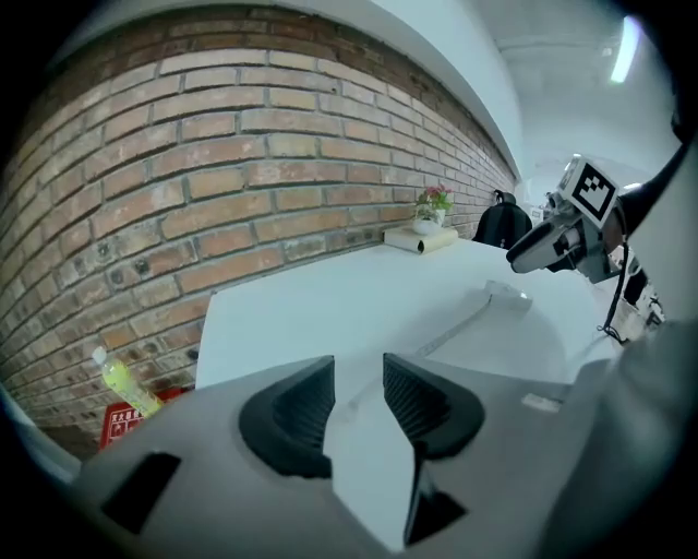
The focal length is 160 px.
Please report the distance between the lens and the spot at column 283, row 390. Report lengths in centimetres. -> Around 6.3 centimetres
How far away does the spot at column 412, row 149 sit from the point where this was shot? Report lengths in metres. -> Around 0.475 metres
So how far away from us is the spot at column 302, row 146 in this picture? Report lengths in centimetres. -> Around 30.0 centimetres
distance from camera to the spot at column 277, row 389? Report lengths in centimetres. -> Around 6.4 centimetres
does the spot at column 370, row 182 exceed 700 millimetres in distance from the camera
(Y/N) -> N
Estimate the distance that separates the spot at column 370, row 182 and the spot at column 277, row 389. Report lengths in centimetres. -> Around 49.5 centimetres
